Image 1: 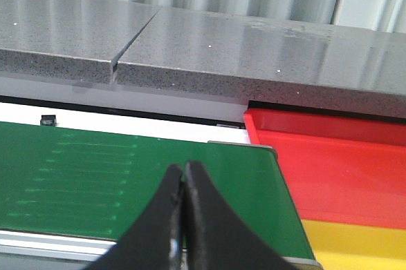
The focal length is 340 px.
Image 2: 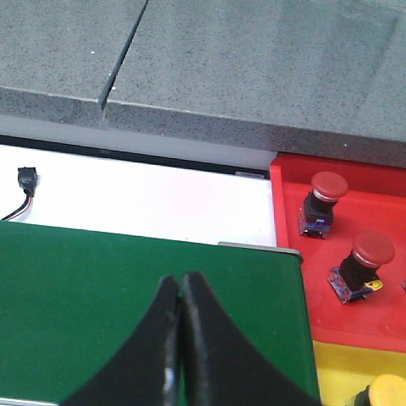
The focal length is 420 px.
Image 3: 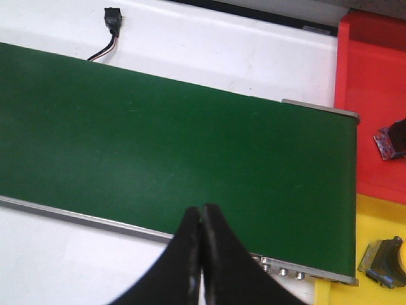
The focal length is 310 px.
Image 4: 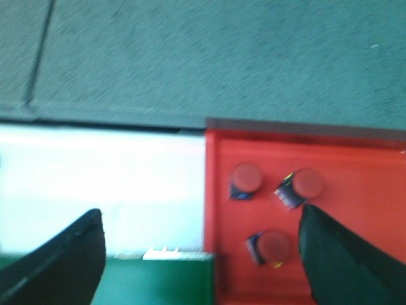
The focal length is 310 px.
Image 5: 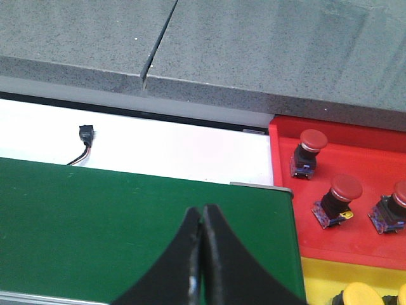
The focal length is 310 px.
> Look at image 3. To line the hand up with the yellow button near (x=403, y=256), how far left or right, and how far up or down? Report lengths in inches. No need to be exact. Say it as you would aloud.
right: six inches, down: four inches
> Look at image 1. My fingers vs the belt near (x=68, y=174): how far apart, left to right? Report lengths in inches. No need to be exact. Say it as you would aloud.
left: four inches
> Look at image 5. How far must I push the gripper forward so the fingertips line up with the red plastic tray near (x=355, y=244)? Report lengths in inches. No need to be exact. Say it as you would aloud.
ten inches
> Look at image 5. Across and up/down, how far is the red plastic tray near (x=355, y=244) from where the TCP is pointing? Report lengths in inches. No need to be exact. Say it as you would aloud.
right: eight inches, down: eight inches
